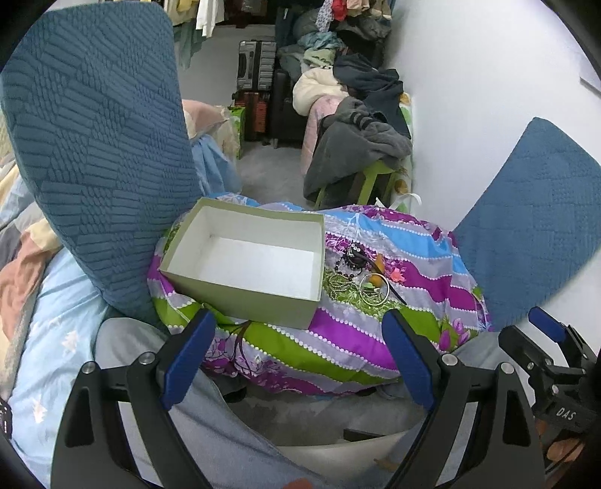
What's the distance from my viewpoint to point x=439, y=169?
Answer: 76.6 cm
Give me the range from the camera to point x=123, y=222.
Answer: 26.3 cm
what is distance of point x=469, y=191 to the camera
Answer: 59.5 cm
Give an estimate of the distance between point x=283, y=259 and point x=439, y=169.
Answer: 74.7 cm
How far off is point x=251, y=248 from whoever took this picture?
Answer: 48.7 cm
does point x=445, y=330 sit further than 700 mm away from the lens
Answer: No
